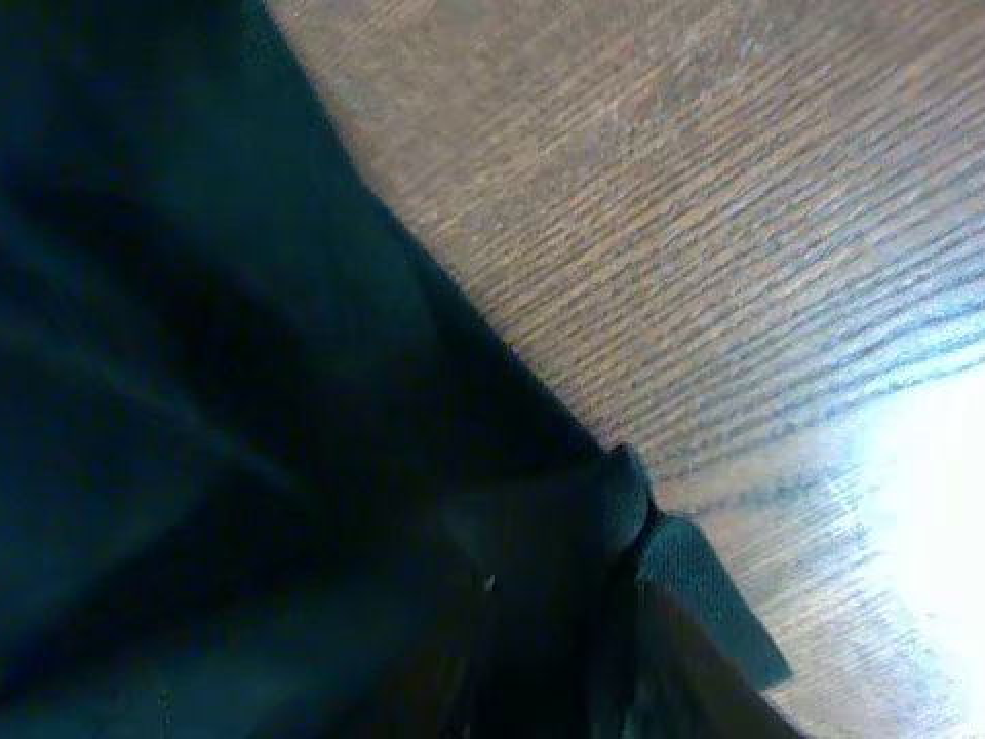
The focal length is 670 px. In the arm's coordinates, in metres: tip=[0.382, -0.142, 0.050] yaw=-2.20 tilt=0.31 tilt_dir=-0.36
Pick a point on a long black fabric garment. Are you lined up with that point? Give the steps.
Long black fabric garment: pixel (284, 530)
Going straight down, the gripper lands at: (584, 486)
Offset right in the image ≈ -0.072 m
Offset up in the image ≈ -0.013 m
Image right, in the arm's axes = (cos(yaw), sin(yaw)) = (cos(-2.20), sin(-2.20)) = (-0.589, -0.808)
Image up, in the arm's axes = (-sin(yaw), cos(yaw)) = (0.808, -0.589)
Move = offset right * image right + offset up * image up = -0.072 * (-0.589, -0.808) + (-0.013) * (0.808, -0.589) = (0.032, 0.066) m
Goal = tip + move = (0.382, -0.142) + (0.032, 0.066) = (0.414, -0.076) m
Distance to move = sqrt(0.032^2 + 0.066^2) = 0.073 m
Lined up (within 0.02 m)? 0.073 >= 0.02, so no
